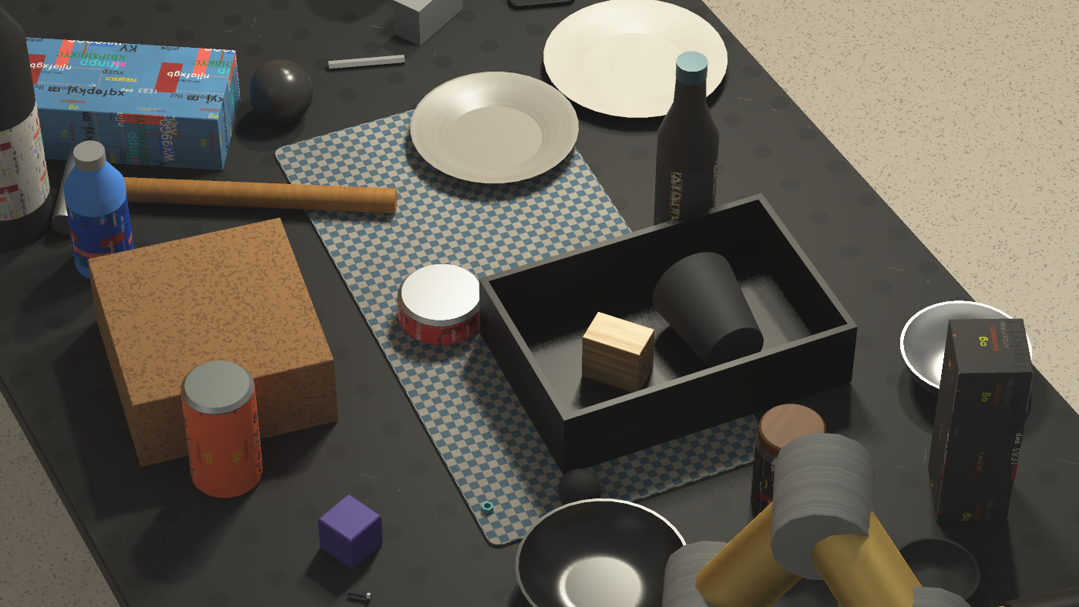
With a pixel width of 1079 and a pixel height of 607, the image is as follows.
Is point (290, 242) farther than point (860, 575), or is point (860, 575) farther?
point (290, 242)

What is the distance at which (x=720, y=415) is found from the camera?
271.6cm

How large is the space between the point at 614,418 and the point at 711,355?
0.417 ft

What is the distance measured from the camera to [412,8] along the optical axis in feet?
10.136

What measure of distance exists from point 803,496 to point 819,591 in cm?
37.5

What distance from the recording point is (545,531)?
2604 mm

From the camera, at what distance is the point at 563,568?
102.37 inches

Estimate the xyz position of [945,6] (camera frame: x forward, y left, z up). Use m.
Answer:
(4.401, -0.615, 0.451)

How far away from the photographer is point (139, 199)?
2926 mm

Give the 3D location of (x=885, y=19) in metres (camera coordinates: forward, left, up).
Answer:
(4.379, -0.522, 0.429)

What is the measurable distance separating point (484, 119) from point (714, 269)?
1.262ft

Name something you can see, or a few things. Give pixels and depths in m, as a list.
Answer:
- block [617,352]: 2.721 m
- plate [494,127]: 3.016 m

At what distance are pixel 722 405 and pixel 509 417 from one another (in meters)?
0.201

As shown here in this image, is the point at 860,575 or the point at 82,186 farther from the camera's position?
the point at 82,186

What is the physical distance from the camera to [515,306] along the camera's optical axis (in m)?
2.794

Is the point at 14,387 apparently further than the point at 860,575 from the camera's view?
Yes

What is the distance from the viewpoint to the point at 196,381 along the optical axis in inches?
102.36

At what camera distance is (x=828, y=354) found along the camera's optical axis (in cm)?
272.2
